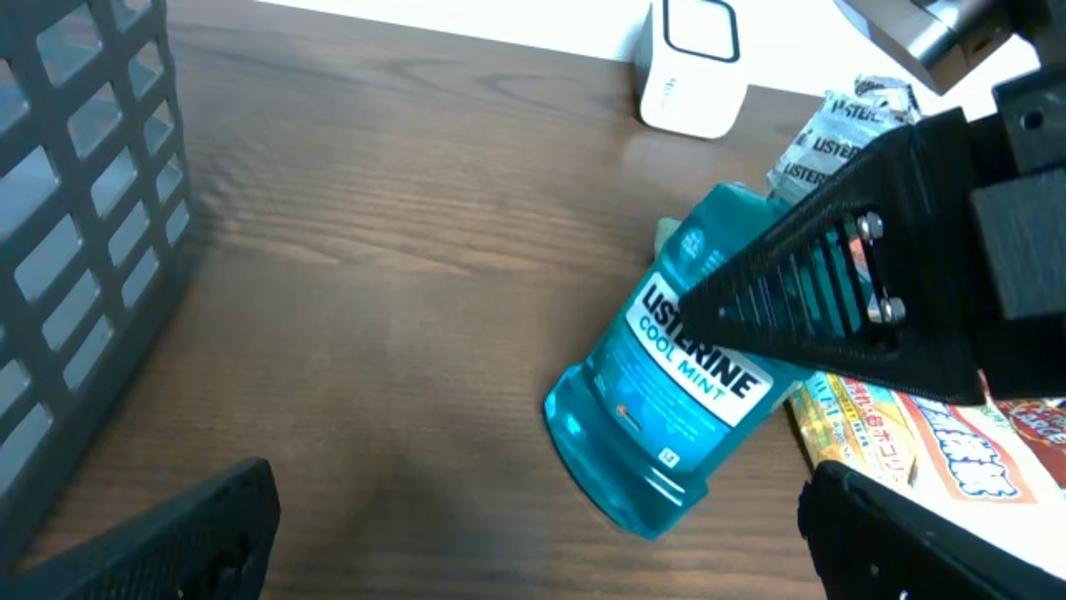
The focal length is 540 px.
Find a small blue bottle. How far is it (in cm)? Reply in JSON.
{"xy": [657, 407], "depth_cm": 19.8}
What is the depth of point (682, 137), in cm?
49.2
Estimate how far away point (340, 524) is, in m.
0.209
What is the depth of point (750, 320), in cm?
15.7
